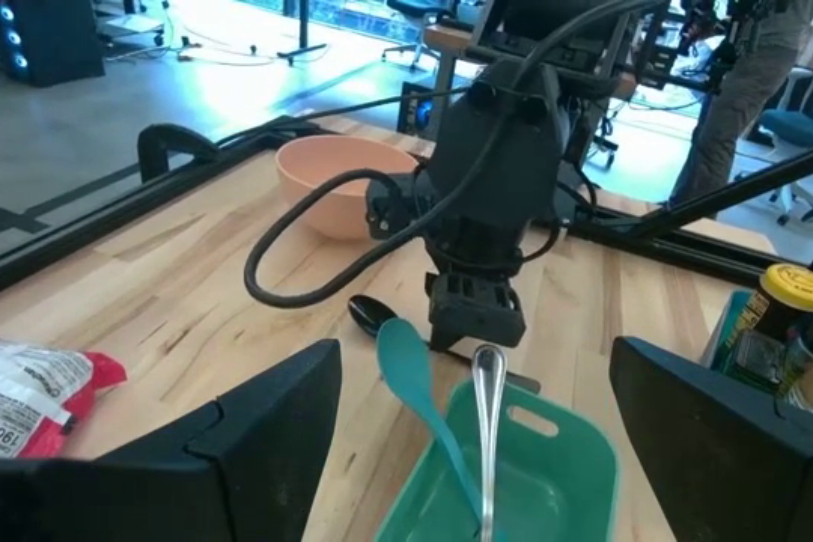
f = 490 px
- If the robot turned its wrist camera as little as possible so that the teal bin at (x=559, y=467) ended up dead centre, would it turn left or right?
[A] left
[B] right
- B
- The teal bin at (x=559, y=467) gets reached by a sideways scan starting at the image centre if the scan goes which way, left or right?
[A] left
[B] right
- B
